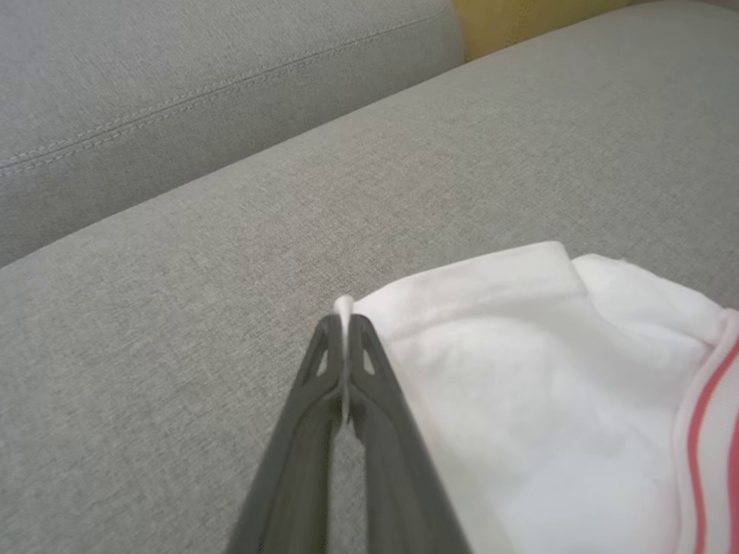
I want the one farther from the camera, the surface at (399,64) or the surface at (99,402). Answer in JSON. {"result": "surface at (399,64)"}
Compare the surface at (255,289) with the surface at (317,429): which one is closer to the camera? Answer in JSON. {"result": "surface at (317,429)"}
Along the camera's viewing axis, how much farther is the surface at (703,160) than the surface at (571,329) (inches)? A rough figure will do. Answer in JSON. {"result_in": 3}
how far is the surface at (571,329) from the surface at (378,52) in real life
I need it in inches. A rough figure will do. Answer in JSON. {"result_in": 13}
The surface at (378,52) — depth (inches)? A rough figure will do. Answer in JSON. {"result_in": 14}
